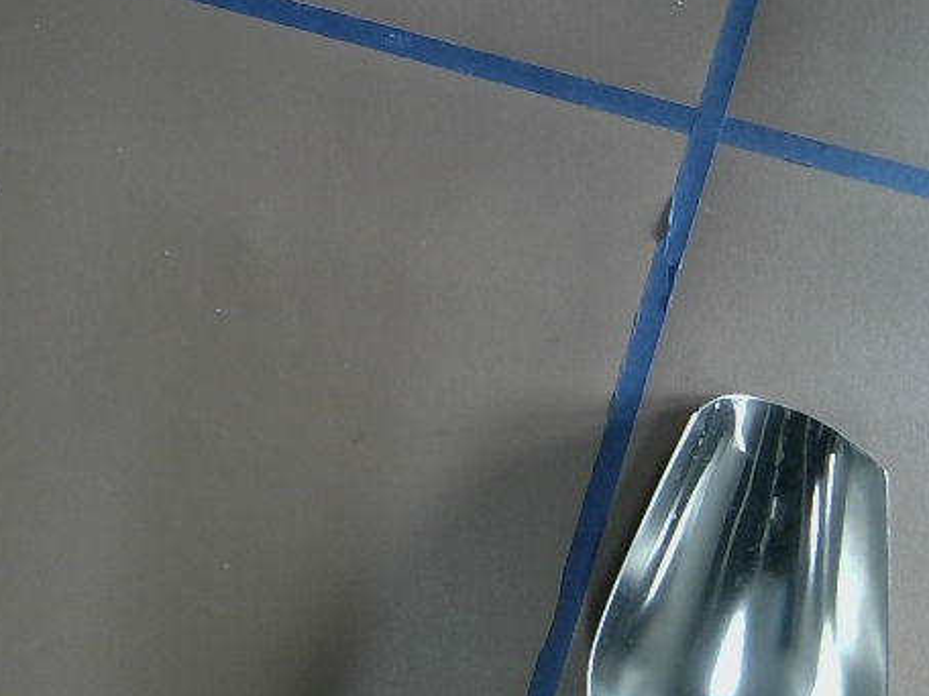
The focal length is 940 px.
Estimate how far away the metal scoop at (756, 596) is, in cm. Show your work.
Actual size: about 9.6 cm
Endpoints: (612, 596), (887, 596)
Size in the image = 887 - 612 = 275 px
Distance from the camera = focal length * actual size / size in the image = 940 * 9.6 / 275 = 32.8 cm
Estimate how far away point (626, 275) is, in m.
0.350
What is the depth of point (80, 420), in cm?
36.3
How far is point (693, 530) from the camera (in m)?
0.334
